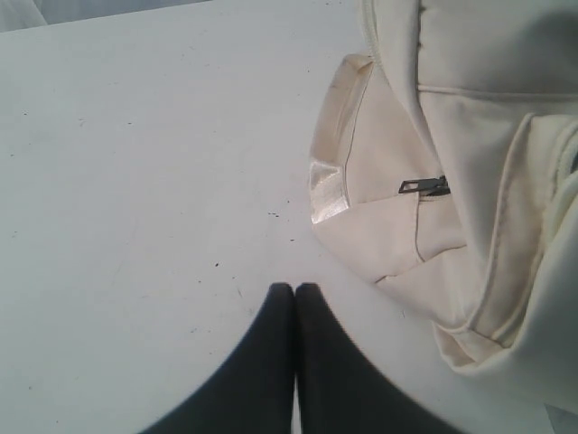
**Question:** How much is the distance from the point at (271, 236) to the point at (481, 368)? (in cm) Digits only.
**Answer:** 15.3

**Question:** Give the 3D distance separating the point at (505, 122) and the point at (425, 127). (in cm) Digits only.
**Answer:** 2.6

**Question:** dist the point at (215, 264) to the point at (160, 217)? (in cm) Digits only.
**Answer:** 6.5

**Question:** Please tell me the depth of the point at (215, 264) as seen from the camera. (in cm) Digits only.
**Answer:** 28.0

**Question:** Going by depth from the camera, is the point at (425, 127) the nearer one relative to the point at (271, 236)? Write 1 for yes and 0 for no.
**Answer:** 1

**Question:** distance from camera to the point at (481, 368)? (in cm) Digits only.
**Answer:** 17.0

